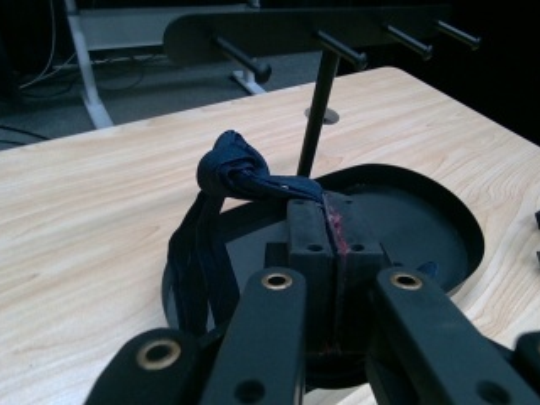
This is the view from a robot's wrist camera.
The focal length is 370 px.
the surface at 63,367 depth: 24.2 cm.
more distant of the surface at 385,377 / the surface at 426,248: The surface at 426,248.
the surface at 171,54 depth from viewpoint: 17.0 cm.
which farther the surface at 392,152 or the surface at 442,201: The surface at 392,152.
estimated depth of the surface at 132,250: 31.3 cm.
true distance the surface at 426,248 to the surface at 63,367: 31.1 cm.
